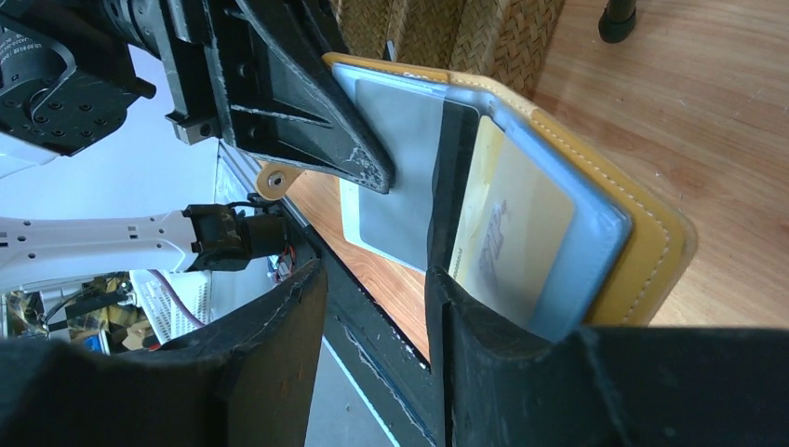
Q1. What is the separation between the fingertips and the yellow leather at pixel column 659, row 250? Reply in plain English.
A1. Measured from the fingertips, the yellow leather at pixel column 659, row 250 is 3.6 inches away.

